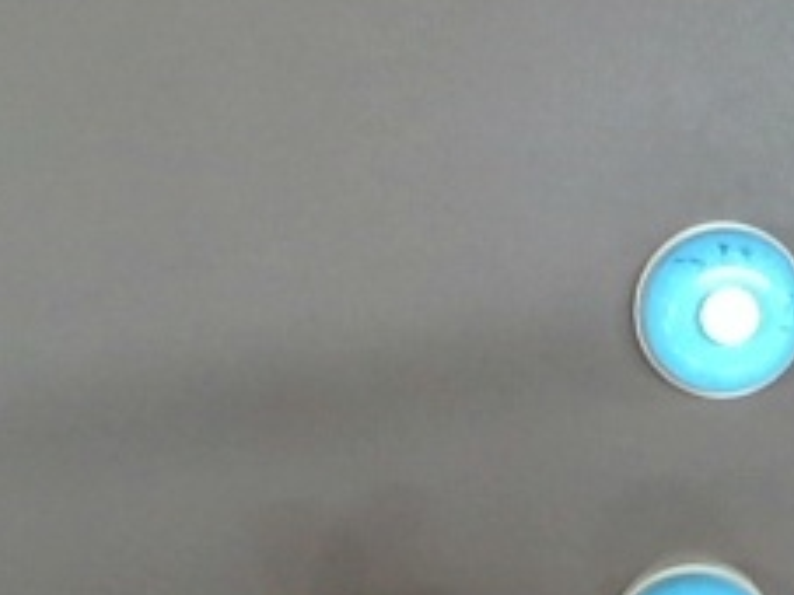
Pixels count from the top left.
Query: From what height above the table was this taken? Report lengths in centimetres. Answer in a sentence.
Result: The camera is 50.7 cm above the table.
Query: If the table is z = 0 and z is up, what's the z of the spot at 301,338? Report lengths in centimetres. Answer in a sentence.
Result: Relative to the table, the height of the spot at 301,338 is 0.0 cm.
